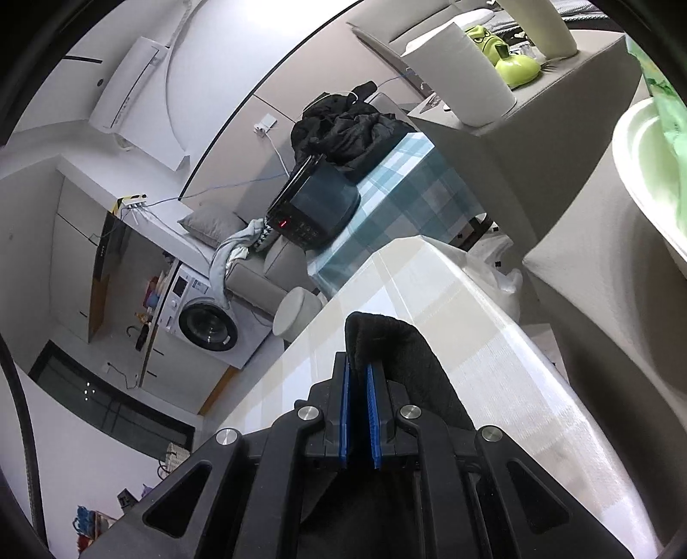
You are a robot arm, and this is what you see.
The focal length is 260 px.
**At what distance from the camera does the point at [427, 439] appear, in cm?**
Around 6.7 cm.

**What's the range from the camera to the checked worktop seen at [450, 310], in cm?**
Around 24.1 cm.

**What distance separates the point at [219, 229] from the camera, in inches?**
Around 67.6 in.

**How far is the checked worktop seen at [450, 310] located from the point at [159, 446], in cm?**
Around 321.9 cm.

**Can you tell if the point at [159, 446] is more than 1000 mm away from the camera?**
Yep.

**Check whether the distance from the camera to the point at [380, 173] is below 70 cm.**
Nope.

